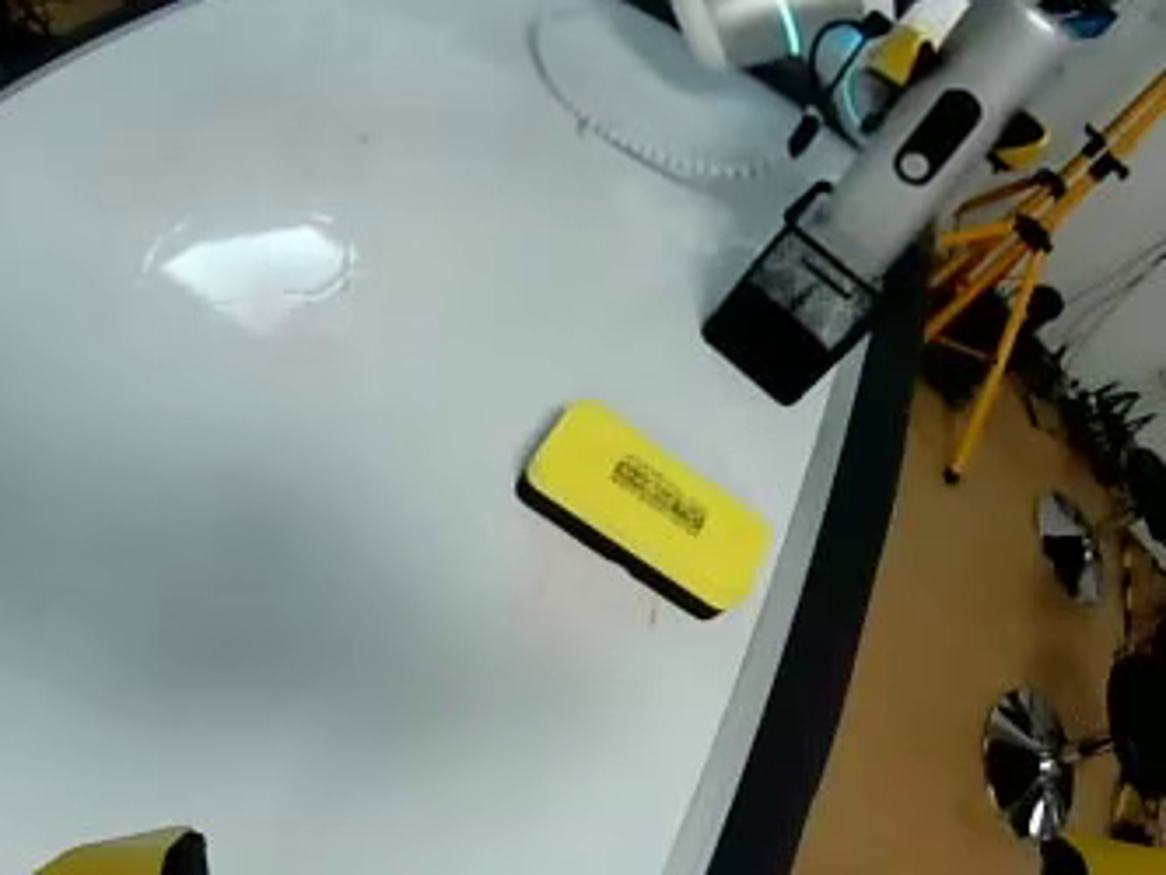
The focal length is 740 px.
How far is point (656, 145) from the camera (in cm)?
50.9
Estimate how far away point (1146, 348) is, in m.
2.207
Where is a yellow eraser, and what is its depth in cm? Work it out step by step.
Position in the image: (611, 484)
Edges: (543, 440), (751, 583)
Span in pixels = sqrt((751 - 543)**2 + (583 - 440)**2) = 252 px
True span ~ 11.0 cm
Depth = focal length * true span / span in pixels = 740 * 11.0 / 252 = 32.3 cm
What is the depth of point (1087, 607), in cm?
188.4
